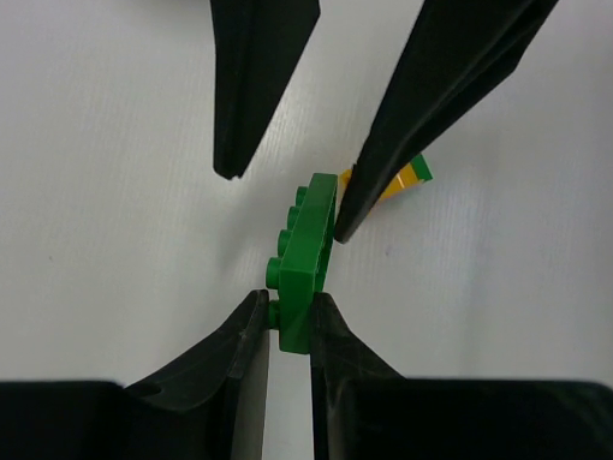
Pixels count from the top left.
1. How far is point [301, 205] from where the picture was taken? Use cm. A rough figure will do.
16 cm
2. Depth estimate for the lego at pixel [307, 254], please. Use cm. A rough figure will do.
13 cm
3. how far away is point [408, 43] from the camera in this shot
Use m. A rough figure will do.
0.10 m
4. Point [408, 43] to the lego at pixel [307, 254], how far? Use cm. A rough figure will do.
6 cm
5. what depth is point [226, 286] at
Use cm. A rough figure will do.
35 cm
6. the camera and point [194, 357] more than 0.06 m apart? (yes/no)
yes
